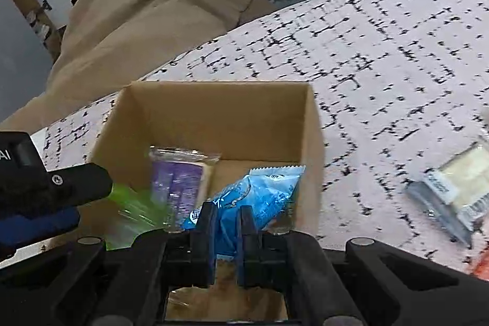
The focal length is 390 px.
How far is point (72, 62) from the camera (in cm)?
78.5
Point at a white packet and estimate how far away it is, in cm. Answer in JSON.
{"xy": [465, 184], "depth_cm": 24.5}
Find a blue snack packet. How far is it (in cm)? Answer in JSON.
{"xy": [249, 197], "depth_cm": 13.4}
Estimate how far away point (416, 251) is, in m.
0.251
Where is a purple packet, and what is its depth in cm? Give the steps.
Pixel: (178, 179)
Edge pixels: (150, 179), (205, 194)
Apparent span = sqrt((205 - 150)^2 + (194 - 179)^2) = 57 px
Actual span ≈ 4.7 cm
Depth = focal length * actual span / apparent span = 390 * 4.7 / 57 = 32.2 cm
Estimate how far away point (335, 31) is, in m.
0.437
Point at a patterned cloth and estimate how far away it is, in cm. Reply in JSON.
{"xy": [402, 55], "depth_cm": 37.9}
